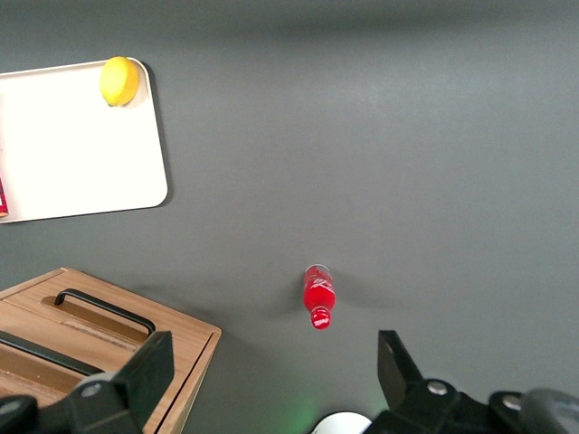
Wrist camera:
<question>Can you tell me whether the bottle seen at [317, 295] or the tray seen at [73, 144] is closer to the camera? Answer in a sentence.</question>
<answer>Between the bottle seen at [317, 295] and the tray seen at [73, 144], the one that comes first in depth is the bottle.</answer>
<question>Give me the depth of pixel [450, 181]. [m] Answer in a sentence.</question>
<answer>Measured from the camera, pixel [450, 181] is 0.645 m away.</answer>
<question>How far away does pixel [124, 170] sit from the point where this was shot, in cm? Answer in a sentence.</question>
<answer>Measured from the camera, pixel [124, 170] is 65.2 cm away.</answer>
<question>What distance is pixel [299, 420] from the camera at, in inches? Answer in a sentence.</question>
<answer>From the lens, pixel [299, 420] is about 28.8 in away.</answer>
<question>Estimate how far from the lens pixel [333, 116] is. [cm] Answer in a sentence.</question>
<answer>Pixel [333, 116] is at a depth of 63.1 cm.</answer>
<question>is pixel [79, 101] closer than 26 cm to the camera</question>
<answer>Nope</answer>
